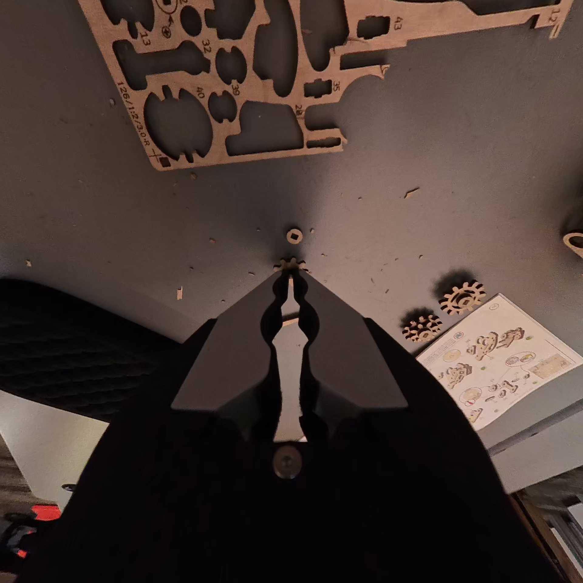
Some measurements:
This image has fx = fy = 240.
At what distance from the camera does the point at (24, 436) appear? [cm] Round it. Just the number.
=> 29
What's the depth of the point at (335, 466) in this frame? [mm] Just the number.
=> 49
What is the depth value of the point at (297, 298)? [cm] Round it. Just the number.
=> 13
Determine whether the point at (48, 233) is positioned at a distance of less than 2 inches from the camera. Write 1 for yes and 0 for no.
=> 0
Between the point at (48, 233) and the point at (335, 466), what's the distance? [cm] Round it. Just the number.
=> 20
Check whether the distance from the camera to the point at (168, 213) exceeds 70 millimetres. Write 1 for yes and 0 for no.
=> 1
